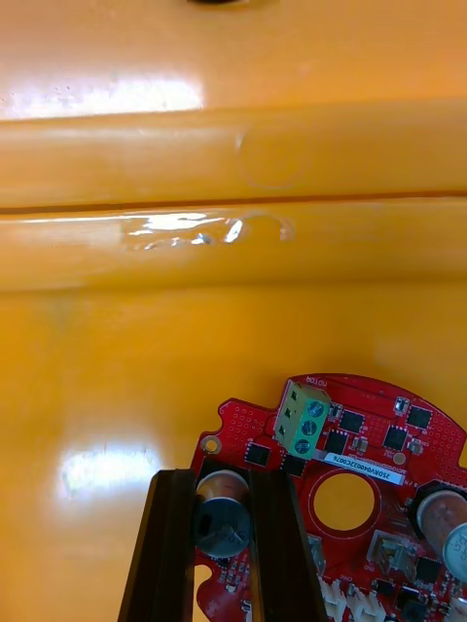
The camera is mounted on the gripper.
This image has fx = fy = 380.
### depth of point (139, 152)
In mm, please.
Its depth is about 69 mm.

### Depth comparison between point (416, 66) and point (295, 227): which is farther?
The farther one is point (416, 66).

### From this vantage point, how far off is point (107, 189)? In mm, please.
Roughly 71 mm.

### Is point (126, 519) located more distant from the camera compared to point (349, 111)?
yes

### From this vantage point, how far off is point (177, 351)? In mm, please.
Approximately 148 mm.

